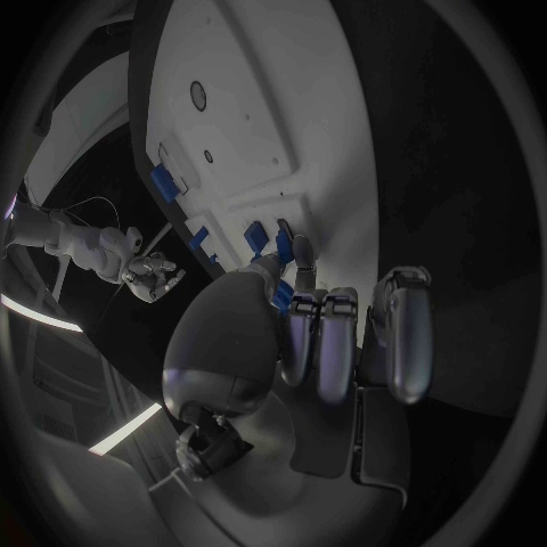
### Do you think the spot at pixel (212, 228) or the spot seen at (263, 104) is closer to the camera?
the spot seen at (263, 104)

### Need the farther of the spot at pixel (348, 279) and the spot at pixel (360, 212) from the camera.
the spot at pixel (348, 279)

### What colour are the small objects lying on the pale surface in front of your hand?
Blue

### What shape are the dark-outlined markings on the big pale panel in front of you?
Round or oval

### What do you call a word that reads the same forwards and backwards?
A palindrome

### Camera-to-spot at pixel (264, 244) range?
6.7 inches

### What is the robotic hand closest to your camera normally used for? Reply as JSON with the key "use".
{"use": "grasping and handling objects"}

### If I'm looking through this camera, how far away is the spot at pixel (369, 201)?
3.4 inches

